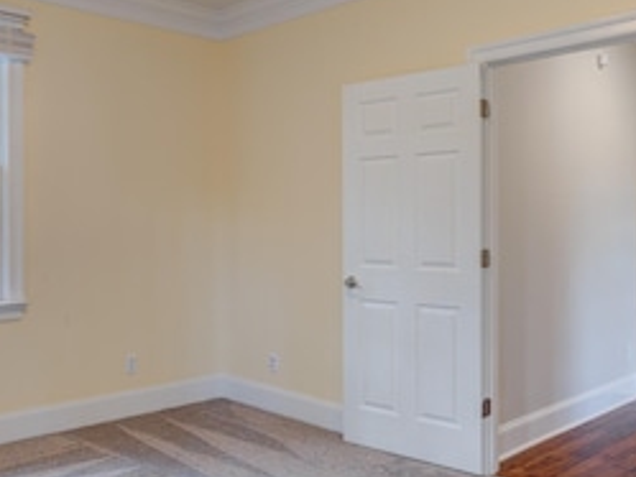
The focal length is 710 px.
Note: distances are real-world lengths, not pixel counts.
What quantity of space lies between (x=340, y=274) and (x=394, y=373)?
0.72 meters

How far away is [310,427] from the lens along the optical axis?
4492mm

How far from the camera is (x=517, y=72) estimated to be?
417cm

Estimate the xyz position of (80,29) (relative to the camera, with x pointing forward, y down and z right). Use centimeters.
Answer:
(433, -132, -151)

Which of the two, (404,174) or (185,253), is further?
(185,253)

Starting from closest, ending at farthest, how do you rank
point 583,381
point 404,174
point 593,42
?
1. point 593,42
2. point 404,174
3. point 583,381

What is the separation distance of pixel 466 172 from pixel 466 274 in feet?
1.73

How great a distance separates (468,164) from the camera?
3.75 metres

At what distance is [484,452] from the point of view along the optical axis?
3733mm

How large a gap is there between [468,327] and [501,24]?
154cm

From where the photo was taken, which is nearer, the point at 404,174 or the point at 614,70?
the point at 404,174

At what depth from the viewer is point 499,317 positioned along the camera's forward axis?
405 cm

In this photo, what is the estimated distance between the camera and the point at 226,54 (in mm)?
5155

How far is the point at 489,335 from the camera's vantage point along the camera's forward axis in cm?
377

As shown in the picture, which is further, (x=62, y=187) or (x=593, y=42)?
(x=62, y=187)

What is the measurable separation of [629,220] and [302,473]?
10.5 feet

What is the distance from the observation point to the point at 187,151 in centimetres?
496

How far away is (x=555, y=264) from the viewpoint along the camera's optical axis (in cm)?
463

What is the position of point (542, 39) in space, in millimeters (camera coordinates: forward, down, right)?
(3508, -946, 1045)

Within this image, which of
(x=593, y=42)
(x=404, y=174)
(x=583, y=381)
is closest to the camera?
(x=593, y=42)

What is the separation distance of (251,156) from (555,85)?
2004 mm

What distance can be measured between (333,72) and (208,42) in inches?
45.7

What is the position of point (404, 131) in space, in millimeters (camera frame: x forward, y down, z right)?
(3995, -593, 458)
